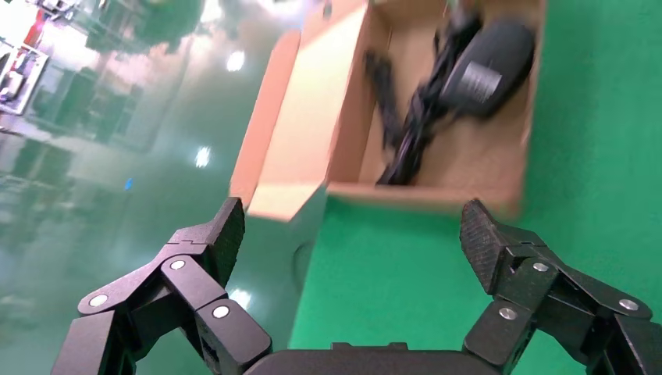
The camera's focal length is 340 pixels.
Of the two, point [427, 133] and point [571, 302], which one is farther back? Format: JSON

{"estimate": "point [427, 133]"}

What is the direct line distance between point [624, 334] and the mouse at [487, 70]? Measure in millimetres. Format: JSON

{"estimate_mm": 231}

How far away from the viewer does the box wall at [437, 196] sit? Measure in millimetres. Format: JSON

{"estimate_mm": 291}

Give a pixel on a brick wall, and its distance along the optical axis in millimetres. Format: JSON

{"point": null, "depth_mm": null}

